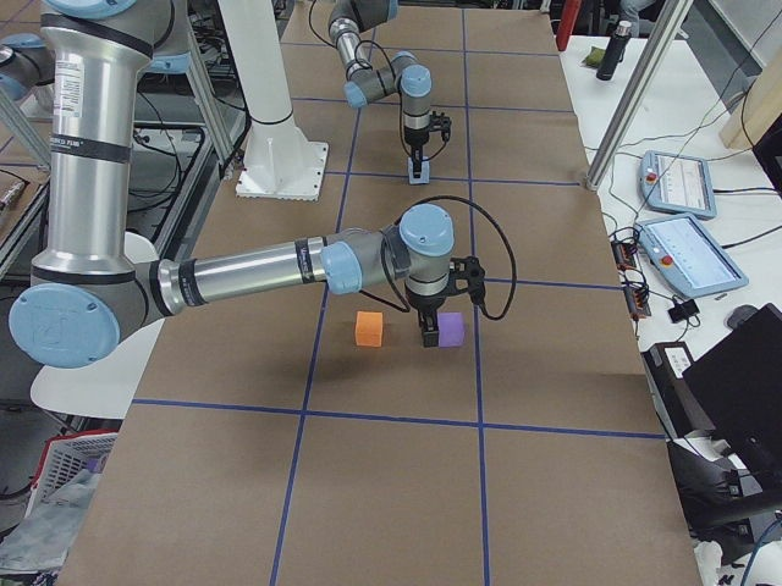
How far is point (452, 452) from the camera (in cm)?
96.7
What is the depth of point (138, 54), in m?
0.55
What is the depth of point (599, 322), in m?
1.15
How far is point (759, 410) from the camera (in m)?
0.84
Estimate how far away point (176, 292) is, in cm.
71.9
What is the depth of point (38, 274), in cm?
55.7
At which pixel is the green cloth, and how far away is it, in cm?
(596, 54), 202.9 cm
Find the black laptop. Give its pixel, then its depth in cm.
(738, 385), 86.7 cm
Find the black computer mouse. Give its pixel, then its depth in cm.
(738, 314), 125.7 cm
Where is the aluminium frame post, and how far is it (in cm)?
(670, 22), 101.9 cm
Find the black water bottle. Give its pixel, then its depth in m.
(611, 57), 1.928 m
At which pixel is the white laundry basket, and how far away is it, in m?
(62, 457), 1.619 m
